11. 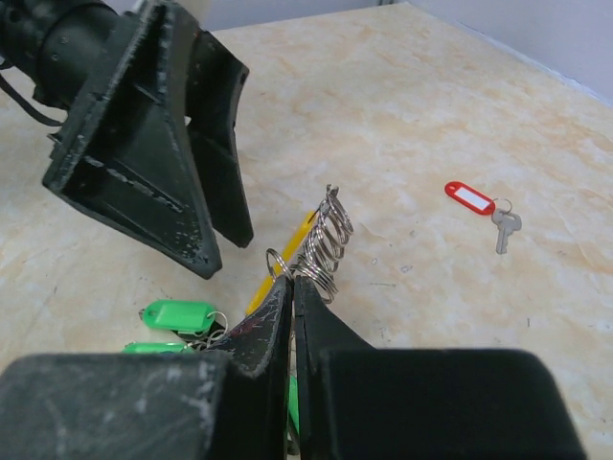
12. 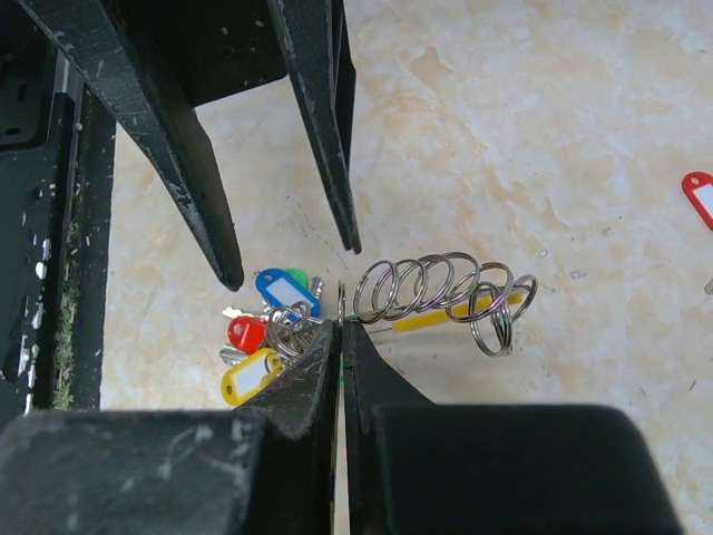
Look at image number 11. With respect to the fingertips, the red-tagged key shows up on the right side of the frame.
